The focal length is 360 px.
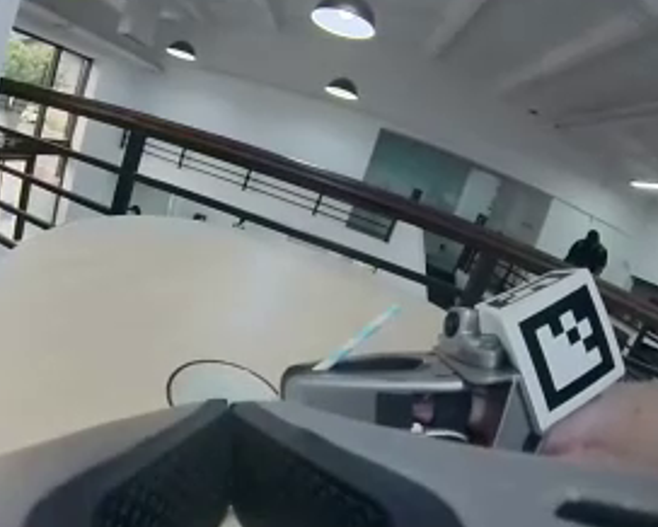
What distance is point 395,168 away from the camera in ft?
23.48

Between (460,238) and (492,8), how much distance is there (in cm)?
459.6

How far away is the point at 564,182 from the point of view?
7.11m

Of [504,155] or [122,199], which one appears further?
[504,155]

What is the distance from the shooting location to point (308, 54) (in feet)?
19.95

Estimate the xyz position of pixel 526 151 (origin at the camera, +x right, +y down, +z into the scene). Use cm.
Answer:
(391.8, -208.6, 687.2)

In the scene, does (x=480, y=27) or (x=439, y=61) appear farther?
(x=439, y=61)

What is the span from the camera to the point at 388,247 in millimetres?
7155

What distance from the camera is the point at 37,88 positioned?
43.11 inches

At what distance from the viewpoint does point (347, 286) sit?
86.2cm

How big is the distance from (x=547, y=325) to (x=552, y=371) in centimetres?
2.7

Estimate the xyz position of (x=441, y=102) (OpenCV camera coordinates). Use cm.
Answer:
(217.7, -290.6, 650.5)

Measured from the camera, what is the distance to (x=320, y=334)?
0.59 metres

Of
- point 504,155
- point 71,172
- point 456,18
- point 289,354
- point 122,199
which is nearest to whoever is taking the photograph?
point 289,354

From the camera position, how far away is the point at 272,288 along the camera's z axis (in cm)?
68.4

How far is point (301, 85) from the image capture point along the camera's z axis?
6.29 m

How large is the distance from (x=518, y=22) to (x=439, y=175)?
333.0 cm

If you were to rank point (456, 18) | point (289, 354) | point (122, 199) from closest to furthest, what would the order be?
point (289, 354), point (122, 199), point (456, 18)

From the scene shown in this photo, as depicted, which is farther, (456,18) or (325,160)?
(325,160)

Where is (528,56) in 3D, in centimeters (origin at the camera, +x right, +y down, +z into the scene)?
(318.3, -300.8, 499.8)

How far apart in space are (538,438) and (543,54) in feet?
20.80

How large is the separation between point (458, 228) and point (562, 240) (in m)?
7.91

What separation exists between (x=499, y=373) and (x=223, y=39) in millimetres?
7348
